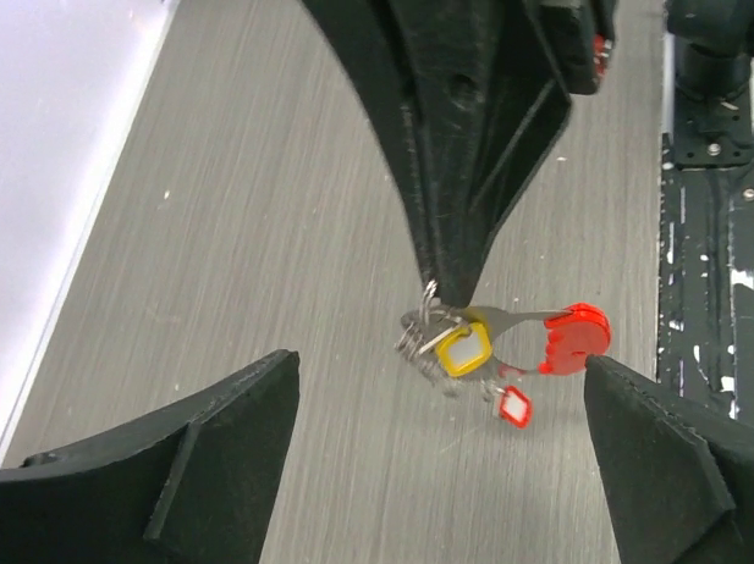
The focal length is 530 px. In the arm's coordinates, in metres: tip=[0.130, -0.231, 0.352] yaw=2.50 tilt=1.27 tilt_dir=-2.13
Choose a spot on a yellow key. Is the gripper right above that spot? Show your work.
Yellow key: at (463, 349)
Going straight down, the gripper lands at: (553, 459)
Offset right in the image ~ -0.008 m
Offset up in the image ~ 0.019 m
Image right, in the arm's axes = (cos(yaw), sin(yaw)) = (cos(2.50), sin(2.50)) = (-0.801, 0.598)
Image up, in the arm's axes = (-sin(yaw), cos(yaw)) = (-0.598, -0.801)
Move = offset right * image right + offset up * image up = -0.008 * (-0.801, 0.598) + 0.019 * (-0.598, -0.801) = (-0.005, -0.020) m
Target = tip + move = (0.130, -0.231) + (-0.005, -0.020) = (0.125, -0.251) m
Distance to move = sqrt((-0.005)**2 + (-0.020)**2) = 0.021 m
Lined up (within 0.02 m)? 0.021 >= 0.02, so no
